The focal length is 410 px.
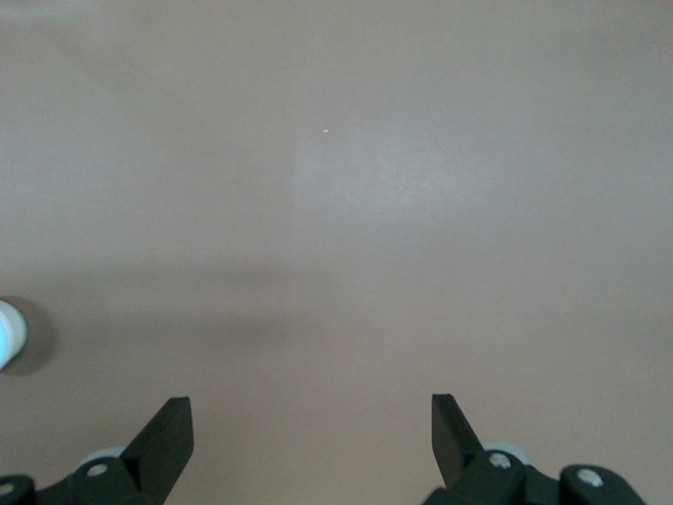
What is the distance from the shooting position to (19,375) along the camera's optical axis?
61.9cm

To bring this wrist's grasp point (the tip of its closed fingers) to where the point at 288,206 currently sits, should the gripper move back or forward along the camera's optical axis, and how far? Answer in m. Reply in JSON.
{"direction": "forward", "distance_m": 0.444}

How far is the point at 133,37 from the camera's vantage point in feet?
1.891

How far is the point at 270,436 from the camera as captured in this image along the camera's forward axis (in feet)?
2.110

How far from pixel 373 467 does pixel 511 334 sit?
308 mm

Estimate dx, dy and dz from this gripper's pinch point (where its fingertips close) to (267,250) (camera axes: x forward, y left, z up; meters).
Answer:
(0.450, 0.097, 0.065)

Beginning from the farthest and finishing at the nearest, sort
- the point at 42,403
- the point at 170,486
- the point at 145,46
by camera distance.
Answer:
the point at 42,403 > the point at 145,46 > the point at 170,486

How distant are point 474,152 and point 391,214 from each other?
0.155 m

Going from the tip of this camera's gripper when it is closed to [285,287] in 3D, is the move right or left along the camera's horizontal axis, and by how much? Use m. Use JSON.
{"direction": "left", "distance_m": 0.071}

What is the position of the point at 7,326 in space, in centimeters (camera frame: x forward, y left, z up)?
(54.8, 45.0, -9.9)

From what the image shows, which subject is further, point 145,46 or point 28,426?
point 28,426

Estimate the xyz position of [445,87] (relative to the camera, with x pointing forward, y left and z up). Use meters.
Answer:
(0.598, -0.157, 0.246)

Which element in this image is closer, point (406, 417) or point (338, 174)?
point (338, 174)

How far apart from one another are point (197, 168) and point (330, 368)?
1.194 ft

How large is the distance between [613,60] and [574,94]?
0.075m

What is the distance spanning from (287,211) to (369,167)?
5.46 inches

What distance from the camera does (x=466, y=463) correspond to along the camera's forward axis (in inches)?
4.43

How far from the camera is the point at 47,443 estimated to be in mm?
630

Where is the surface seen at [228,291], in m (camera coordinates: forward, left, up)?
(0.618, 0.168, -0.057)

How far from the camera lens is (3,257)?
0.600 meters

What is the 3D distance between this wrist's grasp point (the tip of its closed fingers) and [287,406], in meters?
0.514

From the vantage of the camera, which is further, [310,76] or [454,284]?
[454,284]

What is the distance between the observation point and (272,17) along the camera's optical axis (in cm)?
58.0

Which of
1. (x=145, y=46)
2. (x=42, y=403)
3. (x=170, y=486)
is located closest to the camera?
(x=170, y=486)

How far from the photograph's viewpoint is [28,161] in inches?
23.13

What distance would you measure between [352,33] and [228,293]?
424 millimetres

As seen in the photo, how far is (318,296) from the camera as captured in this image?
62.3 centimetres
